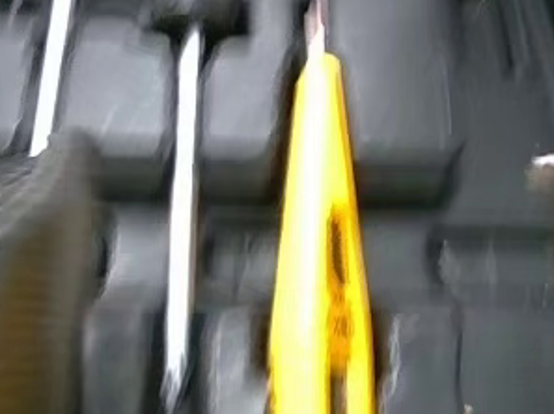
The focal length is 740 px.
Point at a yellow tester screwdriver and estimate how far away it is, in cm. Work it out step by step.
Location: (325, 364)
Edges: (271, 320), (370, 318)
Size in the image = √((370 - 271)² + (320 - 318)²) = 99 px
Physical size ≈ 1.5 cm
Depth = focal length × physical size / size in the image = 740 × 1.5 / 99 = 11.2 cm
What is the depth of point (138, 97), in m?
0.133
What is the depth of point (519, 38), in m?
0.159
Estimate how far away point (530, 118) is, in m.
0.149
